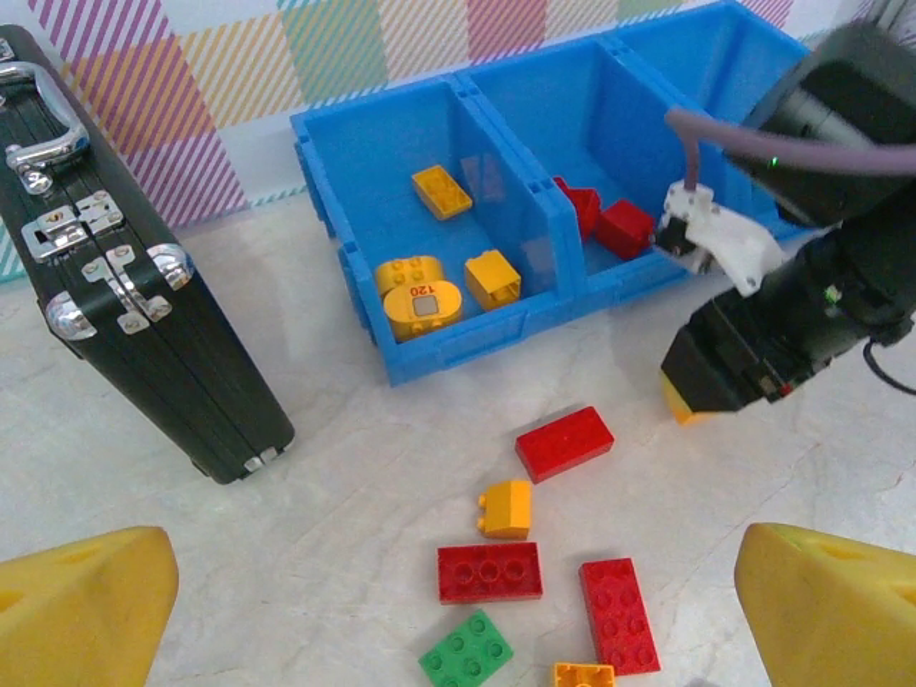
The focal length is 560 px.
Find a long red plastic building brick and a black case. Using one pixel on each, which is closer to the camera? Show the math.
Long red plastic building brick: pixel (577, 437), depth ≈ 40.1 cm
Black case: pixel (125, 296), depth ≈ 24.5 cm
Depths: 24.5 < 40.1
Answer: black case
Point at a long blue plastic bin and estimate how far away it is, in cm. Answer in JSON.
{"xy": [574, 110], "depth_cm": 56.8}
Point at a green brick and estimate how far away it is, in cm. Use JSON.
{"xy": [465, 659], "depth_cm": 32.6}
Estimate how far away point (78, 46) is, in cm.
43.9
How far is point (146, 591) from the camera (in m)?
0.09
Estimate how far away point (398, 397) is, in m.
0.45
